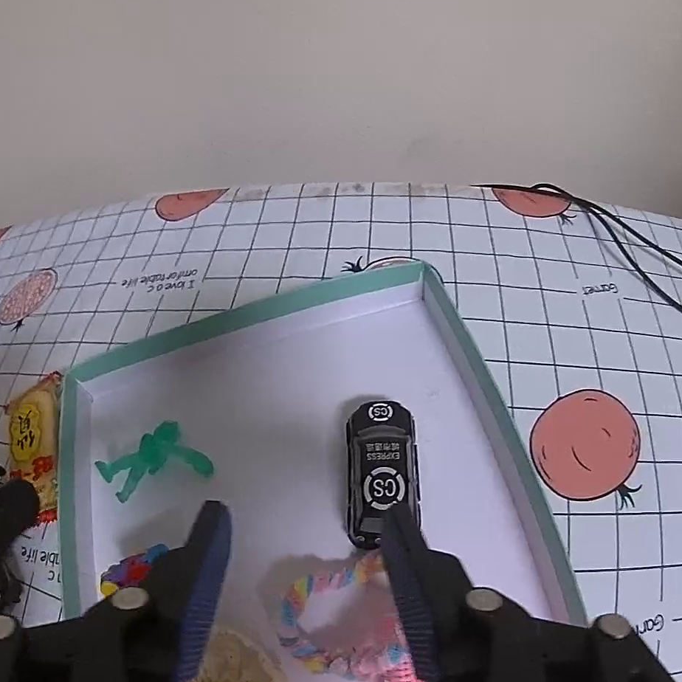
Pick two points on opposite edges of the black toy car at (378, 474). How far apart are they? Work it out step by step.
True span ≈ 3.2 cm
Edges: (346, 474), (418, 474)
Apparent span = 418 - 346 = 72 px
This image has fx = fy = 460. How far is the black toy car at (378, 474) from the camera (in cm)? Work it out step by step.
Depth = focal length · true span / apparent span = 460 · 3.2 / 72 = 20.4 cm
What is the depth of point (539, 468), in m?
0.207
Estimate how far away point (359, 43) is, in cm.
27.3
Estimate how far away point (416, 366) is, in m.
0.246
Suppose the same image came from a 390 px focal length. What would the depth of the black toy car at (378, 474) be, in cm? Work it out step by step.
Depth = focal length · true span / apparent span = 390 · 3.2 / 72 = 17.3 cm
